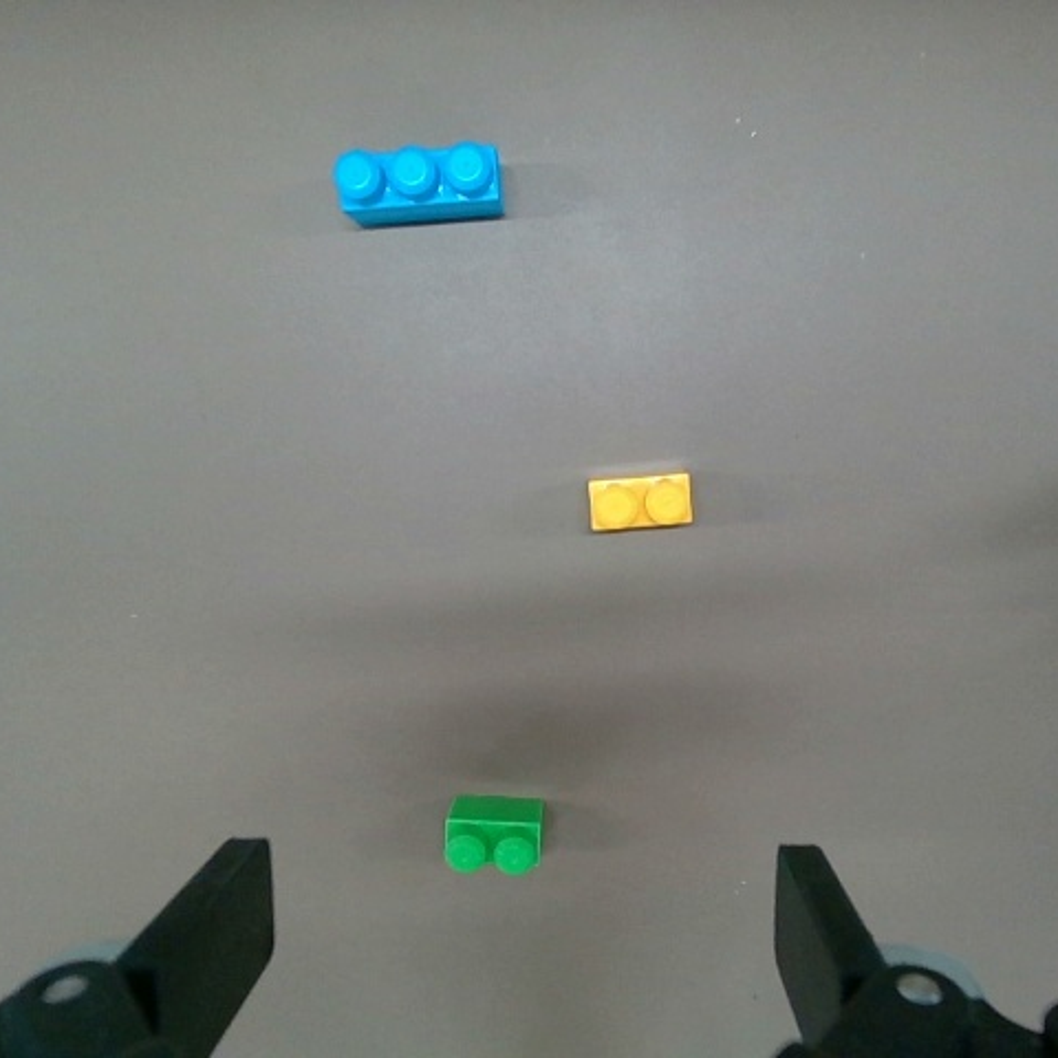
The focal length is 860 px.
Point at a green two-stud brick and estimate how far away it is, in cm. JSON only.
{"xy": [492, 836], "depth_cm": 56.0}
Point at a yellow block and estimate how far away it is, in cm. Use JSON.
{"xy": [640, 505], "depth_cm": 52.8}
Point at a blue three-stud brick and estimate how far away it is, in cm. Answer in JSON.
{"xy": [417, 181], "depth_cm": 48.6}
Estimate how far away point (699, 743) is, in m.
0.591
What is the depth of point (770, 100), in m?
0.529
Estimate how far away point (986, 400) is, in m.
0.557
